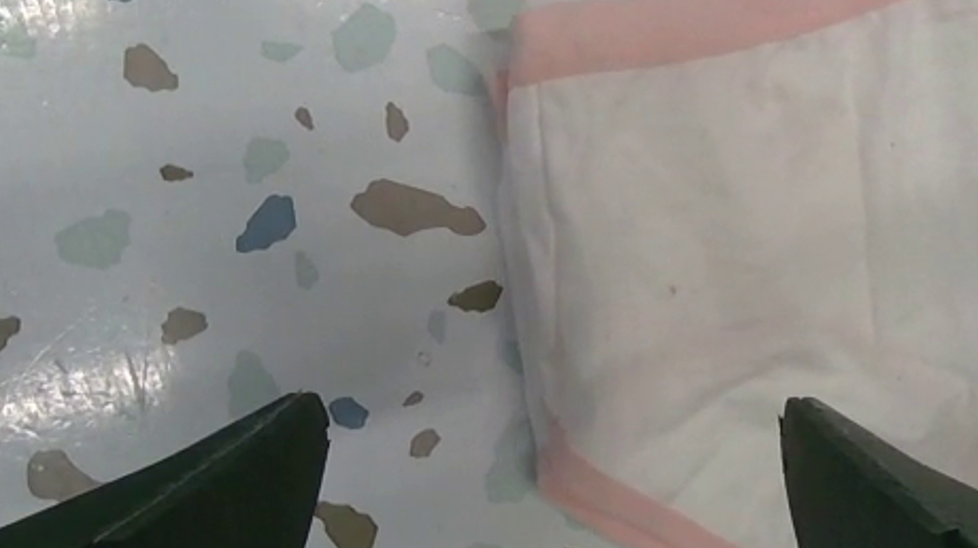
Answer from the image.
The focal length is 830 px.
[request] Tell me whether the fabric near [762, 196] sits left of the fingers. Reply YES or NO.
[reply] NO
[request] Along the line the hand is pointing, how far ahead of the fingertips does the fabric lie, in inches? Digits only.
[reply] 3.4
